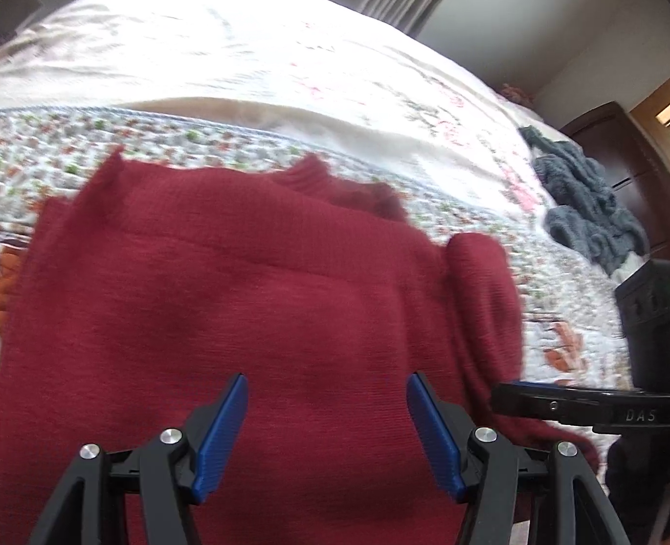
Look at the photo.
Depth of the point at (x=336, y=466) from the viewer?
Roughly 14.6 centimeters.
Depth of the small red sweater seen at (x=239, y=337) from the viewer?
Roughly 16.1 centimeters.
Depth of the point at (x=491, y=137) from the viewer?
Roughly 57.8 centimeters.
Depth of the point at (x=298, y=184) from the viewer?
Roughly 23.3 centimeters.
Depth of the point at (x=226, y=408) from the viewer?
Roughly 8.6 centimeters.
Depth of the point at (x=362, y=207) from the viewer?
Roughly 25.9 centimeters.
